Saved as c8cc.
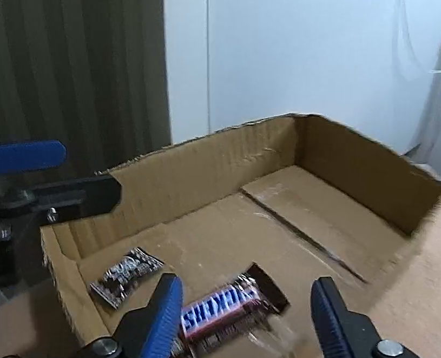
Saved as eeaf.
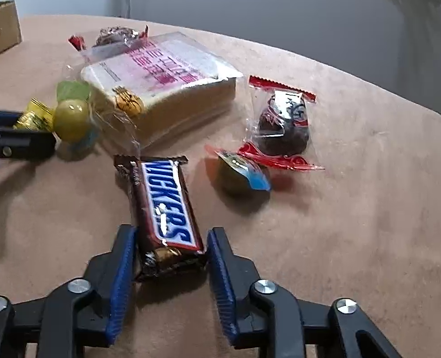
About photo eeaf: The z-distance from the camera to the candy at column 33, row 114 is 141 mm.
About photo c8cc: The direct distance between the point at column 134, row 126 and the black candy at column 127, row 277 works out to 164 mm.
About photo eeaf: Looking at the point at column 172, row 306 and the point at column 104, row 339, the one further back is the point at column 172, row 306.
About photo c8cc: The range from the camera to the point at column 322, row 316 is 95 mm.
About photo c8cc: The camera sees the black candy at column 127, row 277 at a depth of 207 mm.
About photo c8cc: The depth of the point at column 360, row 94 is 423 mm.
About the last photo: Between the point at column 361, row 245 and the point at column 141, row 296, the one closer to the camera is the point at column 141, row 296.
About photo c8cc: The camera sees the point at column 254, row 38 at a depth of 269 mm.
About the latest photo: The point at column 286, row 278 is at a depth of 126 mm.
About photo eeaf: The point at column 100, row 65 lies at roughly 167 mm from the camera.
